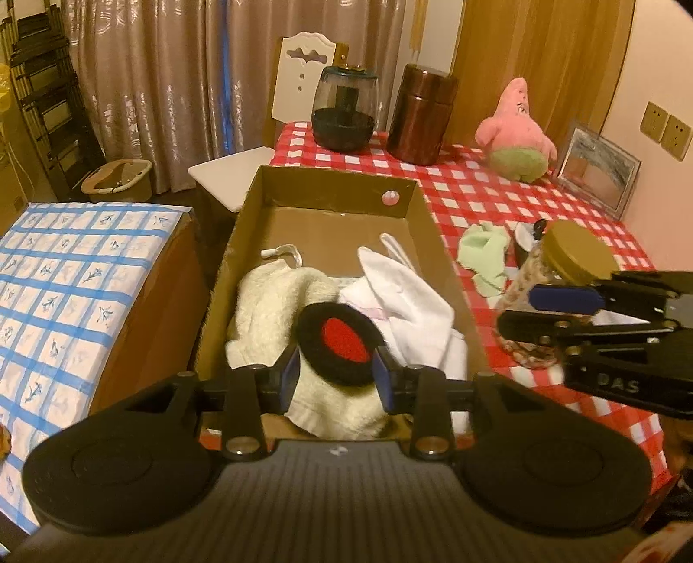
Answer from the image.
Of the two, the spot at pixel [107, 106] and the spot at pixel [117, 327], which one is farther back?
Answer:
spot at pixel [107, 106]
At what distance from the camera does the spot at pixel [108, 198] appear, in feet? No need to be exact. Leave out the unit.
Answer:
4
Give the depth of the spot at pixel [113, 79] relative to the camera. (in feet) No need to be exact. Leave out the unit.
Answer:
4
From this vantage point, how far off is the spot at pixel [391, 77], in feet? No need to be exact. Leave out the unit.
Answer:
4
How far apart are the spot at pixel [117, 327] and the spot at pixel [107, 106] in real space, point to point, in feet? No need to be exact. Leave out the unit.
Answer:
5
